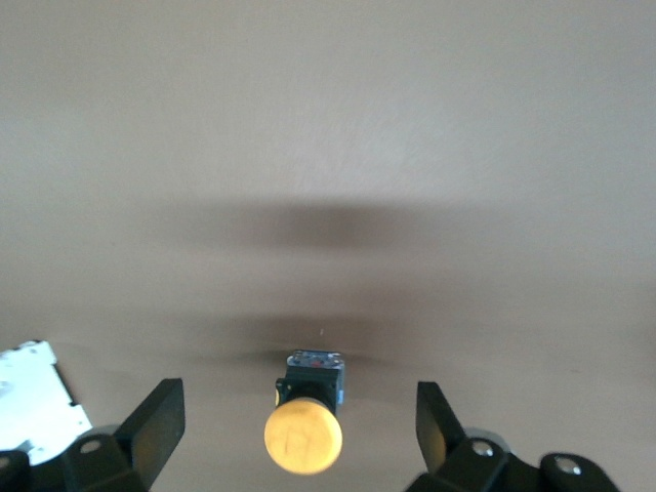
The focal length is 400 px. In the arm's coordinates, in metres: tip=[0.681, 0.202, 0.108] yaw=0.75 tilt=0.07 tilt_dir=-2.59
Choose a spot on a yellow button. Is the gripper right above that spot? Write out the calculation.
Yellow button: at (305, 424)
Spot straight below the gripper: (324, 320)
Offset right in the image ≈ -0.003 m
Offset up in the image ≈ -0.028 m
Image right, in the arm's axes = (cos(yaw), sin(yaw)) = (cos(0.75), sin(0.75)) = (0.732, 0.682)
Image up, in the arm's axes = (-sin(yaw), cos(yaw)) = (-0.682, 0.732)
Move = offset right × image right + offset up × image up = -0.003 × (0.732, 0.682) + (-0.028) × (-0.682, 0.732) = (0.017, -0.023) m
New position = tip + move = (0.681, 0.202) + (0.017, -0.023) = (0.698, 0.179) m
Length of the move = √(0.017² + (-0.023)²) = 0.029 m
Lined up (within 0.02 m)? 0.029 ≥ 0.02, so no
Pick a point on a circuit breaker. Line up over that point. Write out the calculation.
Circuit breaker: at (36, 401)
Spot straight below the gripper: (324, 320)
Offset right in the image ≈ -0.184 m
Offset up in the image ≈ -0.047 m
Image right, in the arm's axes = (cos(yaw), sin(yaw)) = (cos(0.75), sin(0.75)) = (0.732, 0.682)
Image up, in the arm's axes = (-sin(yaw), cos(yaw)) = (-0.682, 0.732)
Move = offset right × image right + offset up × image up = -0.184 × (0.732, 0.682) + (-0.047) × (-0.682, 0.732) = (-0.103, -0.160) m
New position = tip + move = (0.681, 0.202) + (-0.103, -0.160) = (0.578, 0.042) m
Length of the move = √((-0.103)² + (-0.160)²) = 0.190 m
Lined up already (within 0.02 m)? 0.190 ≥ 0.02, so no
